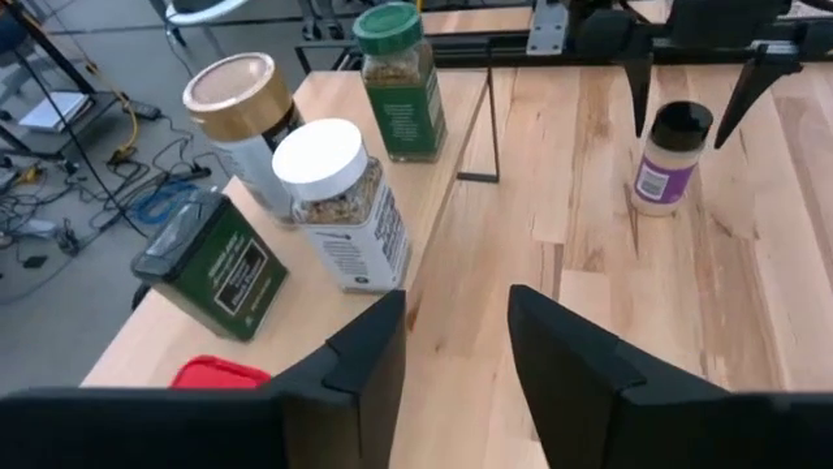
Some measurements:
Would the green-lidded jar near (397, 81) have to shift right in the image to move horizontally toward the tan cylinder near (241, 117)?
no
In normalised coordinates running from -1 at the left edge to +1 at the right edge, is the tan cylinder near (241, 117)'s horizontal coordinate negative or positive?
negative
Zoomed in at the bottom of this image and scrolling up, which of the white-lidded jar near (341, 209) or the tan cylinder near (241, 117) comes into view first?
the white-lidded jar
